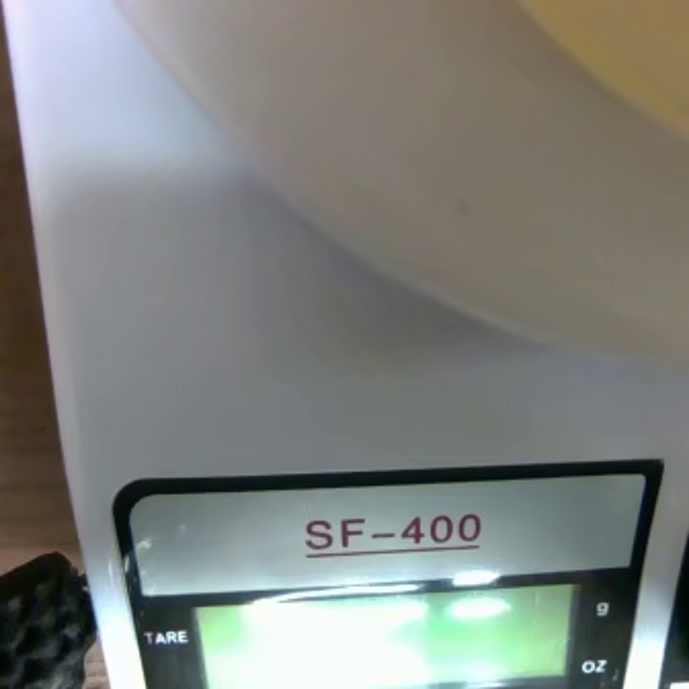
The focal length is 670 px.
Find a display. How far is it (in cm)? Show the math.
Pixel: (390, 638)
Endpoints: (200, 645), (569, 637)
Size in pixels = √((569 − 200)² + (645 − 637)²) = 369 px
True size ≈ 5.0 cm
Distance = focal length × true size ÷ size in pixels = 670 × 5.0 ÷ 369 = 9.1 cm
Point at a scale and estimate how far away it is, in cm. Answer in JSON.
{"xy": [398, 495], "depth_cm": 8.2}
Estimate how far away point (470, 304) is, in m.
0.066
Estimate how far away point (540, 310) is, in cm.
6.6
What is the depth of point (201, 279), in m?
0.072
